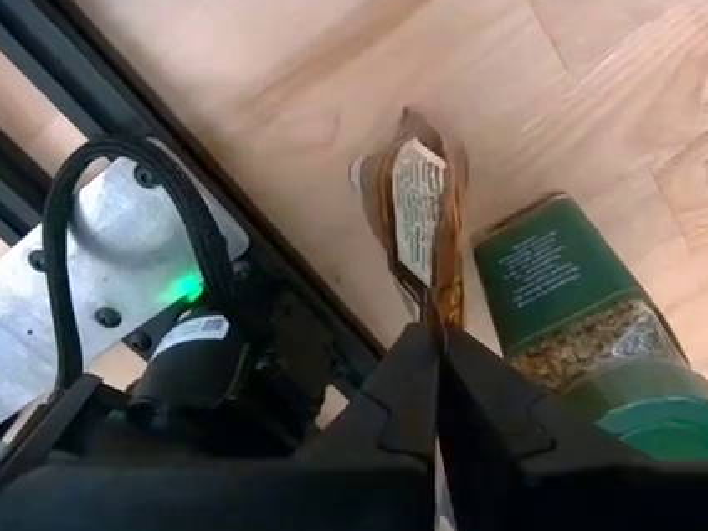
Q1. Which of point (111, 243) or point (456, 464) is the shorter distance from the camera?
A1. point (456, 464)

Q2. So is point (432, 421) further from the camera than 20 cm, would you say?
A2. nope

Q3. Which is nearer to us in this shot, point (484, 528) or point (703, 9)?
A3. point (484, 528)

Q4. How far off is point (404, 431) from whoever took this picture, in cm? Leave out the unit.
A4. 6.4

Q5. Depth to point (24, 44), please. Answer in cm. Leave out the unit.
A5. 16.5

